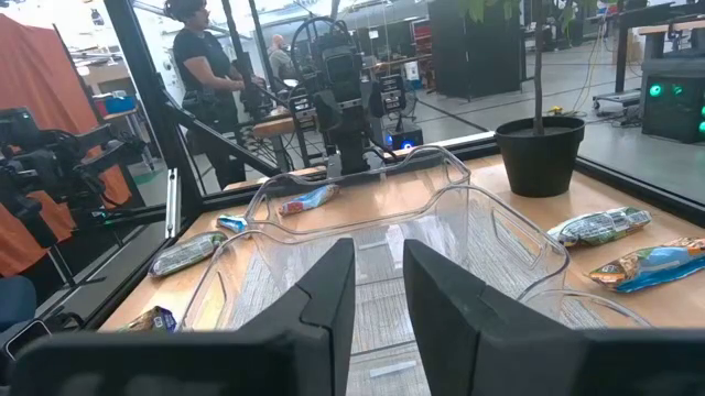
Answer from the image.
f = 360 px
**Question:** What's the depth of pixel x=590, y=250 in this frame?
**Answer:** 37.5 centimetres

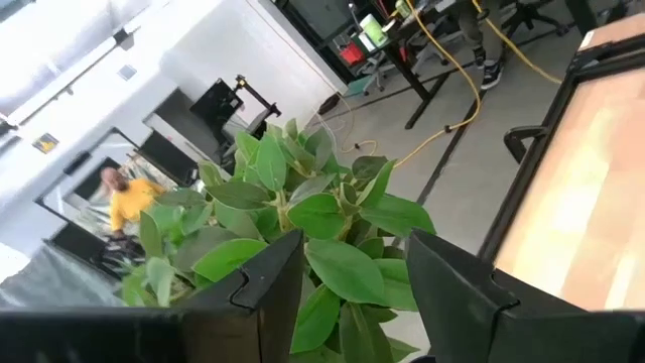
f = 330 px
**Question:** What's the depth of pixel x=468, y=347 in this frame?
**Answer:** 6.7 centimetres

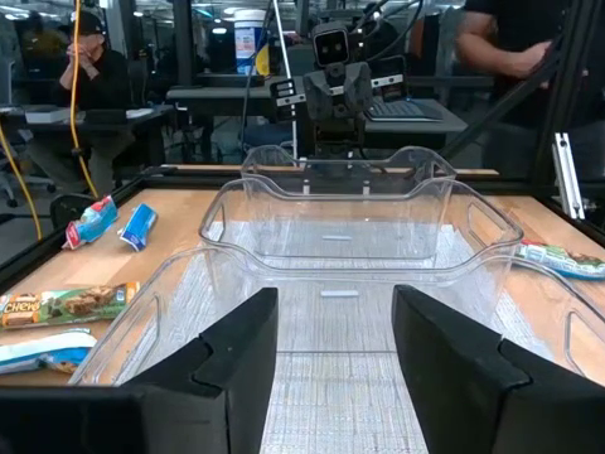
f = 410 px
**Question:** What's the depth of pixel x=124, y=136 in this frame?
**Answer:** 216.1 centimetres

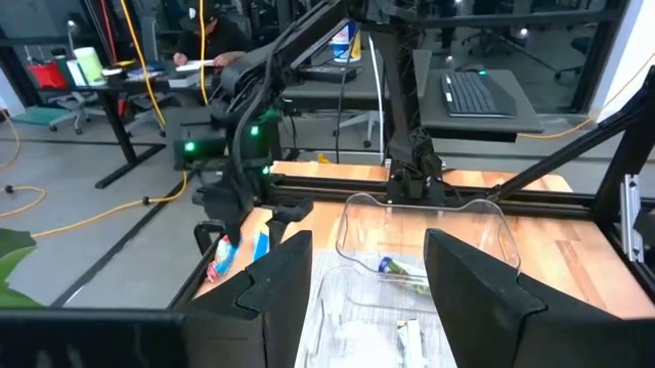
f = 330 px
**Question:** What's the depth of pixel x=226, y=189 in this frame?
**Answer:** 45.3 centimetres

